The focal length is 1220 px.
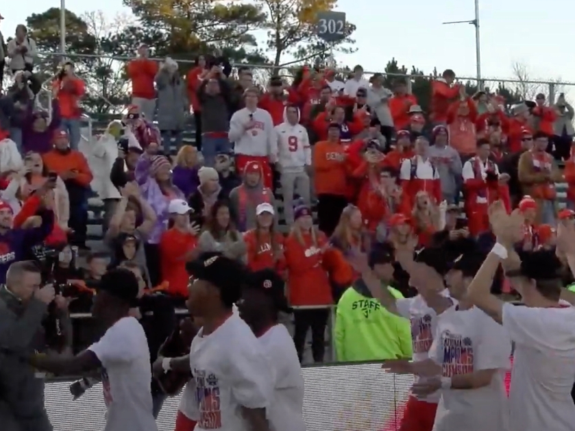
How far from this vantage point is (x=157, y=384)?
6967mm

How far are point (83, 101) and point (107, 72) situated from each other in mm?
1020

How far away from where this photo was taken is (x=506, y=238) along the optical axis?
21.7 feet

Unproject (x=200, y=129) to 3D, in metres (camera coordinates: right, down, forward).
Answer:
(-1.19, -1.18, 16.63)

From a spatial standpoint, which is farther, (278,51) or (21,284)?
(278,51)

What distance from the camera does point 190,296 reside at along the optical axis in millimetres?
5665

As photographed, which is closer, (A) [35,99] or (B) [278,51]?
(A) [35,99]

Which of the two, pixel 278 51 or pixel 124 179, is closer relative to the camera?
pixel 124 179

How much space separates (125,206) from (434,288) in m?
5.61

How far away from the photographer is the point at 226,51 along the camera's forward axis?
38.6 meters

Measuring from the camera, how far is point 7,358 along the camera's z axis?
701cm

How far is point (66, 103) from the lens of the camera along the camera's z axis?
1534cm

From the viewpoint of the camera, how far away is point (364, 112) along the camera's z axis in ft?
55.6

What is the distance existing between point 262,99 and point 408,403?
31.4 feet

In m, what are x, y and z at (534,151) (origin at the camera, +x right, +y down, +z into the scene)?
(3.31, -0.86, 16.40)

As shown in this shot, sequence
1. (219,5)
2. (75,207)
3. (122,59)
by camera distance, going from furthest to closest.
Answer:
(219,5) → (122,59) → (75,207)

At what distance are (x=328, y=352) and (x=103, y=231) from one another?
4087 mm

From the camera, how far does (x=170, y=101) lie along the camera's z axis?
16.8m

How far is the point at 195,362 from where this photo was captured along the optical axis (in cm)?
568

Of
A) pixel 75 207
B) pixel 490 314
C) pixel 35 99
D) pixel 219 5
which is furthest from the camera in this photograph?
pixel 219 5

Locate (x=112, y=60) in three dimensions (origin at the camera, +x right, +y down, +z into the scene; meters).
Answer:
(-3.47, -3.08, 24.24)

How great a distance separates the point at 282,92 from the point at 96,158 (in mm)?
3707

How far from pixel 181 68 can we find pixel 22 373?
57.6 ft
